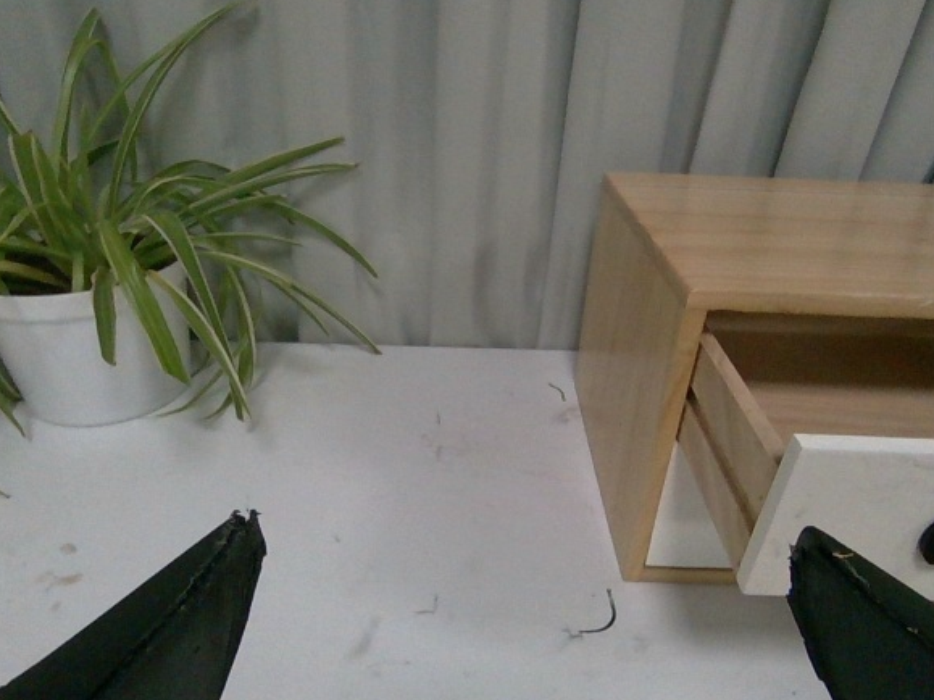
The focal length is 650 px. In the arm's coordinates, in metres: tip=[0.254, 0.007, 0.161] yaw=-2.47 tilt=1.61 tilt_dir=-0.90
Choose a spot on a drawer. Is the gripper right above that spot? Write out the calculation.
Drawer: pixel (875, 465)
Going straight down, the gripper lands: below the picture
Offset right in the picture ~ 0.144 m
Offset up in the picture ~ 0.109 m
Picture right, in the arm's axes = (cos(yaw), sin(yaw)) = (cos(-2.47), sin(-2.47)) = (-0.783, -0.622)
Picture up, in the arm's axes = (-sin(yaw), cos(yaw)) = (0.622, -0.783)
Move = offset right * picture right + offset up * picture up = 0.144 * (-0.783, -0.622) + 0.109 * (0.622, -0.783) = (-0.045, -0.175) m
New position = tip + move = (0.254, 0.007) + (-0.045, -0.175) = (0.209, -0.168) m
Length of the move = sqrt((-0.045)**2 + (-0.175)**2) = 0.181 m
Lined up (within 0.02 m)? 0.181 >= 0.02, so no
